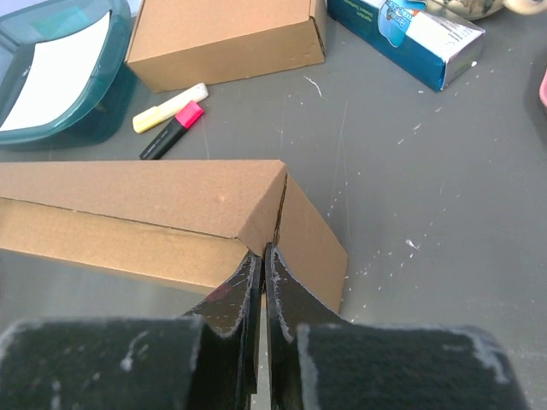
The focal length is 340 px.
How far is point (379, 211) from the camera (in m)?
0.323
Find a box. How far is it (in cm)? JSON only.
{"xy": [186, 43], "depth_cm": 41.4}
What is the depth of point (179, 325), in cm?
3.3
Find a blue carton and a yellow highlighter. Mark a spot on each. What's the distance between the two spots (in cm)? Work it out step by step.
Blue carton: pixel (436, 44), depth: about 31.4 cm
Yellow highlighter: pixel (156, 114), depth: about 46.0 cm
Gap in the image plane: about 31.6 cm
Depth gap = 46.0 - 31.4 = 14.6 cm
Total distance = sqrt(gap in the image plane^2 + depth gap^2) = sqrt(31.6^2 + 14.6^2) = 34.8 cm
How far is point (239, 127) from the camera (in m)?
0.419
